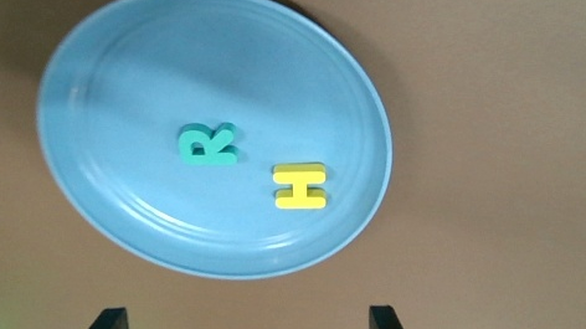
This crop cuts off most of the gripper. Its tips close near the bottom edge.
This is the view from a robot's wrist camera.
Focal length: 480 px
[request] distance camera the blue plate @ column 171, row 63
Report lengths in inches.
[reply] 10.1 in.
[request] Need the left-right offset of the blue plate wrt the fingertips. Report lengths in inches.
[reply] Left: 1.8 in.
